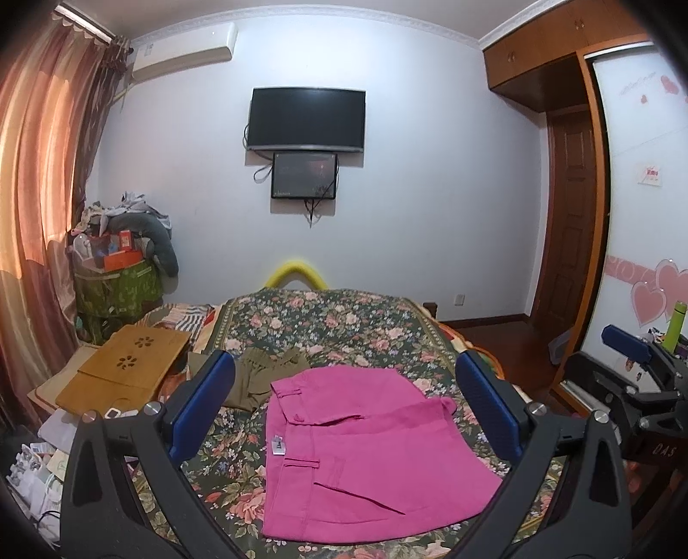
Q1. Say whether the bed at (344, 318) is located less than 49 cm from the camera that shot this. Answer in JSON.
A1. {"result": false}

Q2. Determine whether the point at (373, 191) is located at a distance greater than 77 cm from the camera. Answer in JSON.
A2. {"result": true}

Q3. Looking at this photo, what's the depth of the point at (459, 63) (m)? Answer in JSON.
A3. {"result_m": 1.454}

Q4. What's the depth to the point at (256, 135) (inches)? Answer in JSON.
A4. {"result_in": 55.0}

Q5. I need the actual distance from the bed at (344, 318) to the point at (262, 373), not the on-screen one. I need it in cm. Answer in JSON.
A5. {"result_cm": 36.7}

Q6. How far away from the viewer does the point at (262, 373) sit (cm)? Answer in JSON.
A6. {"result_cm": 64.6}

